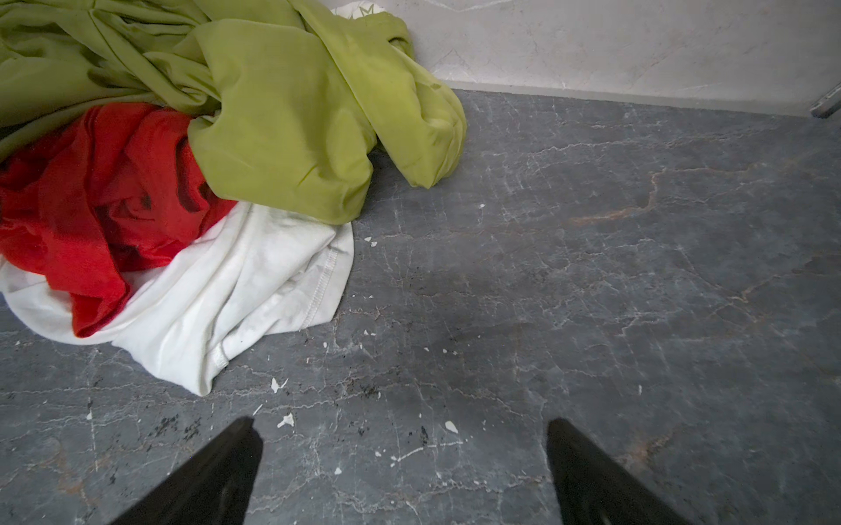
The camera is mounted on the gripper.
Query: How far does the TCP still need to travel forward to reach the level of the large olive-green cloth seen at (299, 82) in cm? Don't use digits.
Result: seventeen centimetres
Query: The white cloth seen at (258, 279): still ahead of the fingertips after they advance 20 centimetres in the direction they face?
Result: nope
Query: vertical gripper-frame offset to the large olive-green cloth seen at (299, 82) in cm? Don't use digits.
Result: up: ten centimetres
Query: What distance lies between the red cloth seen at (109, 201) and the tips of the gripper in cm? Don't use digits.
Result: twenty-four centimetres
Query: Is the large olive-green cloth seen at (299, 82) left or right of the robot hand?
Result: left
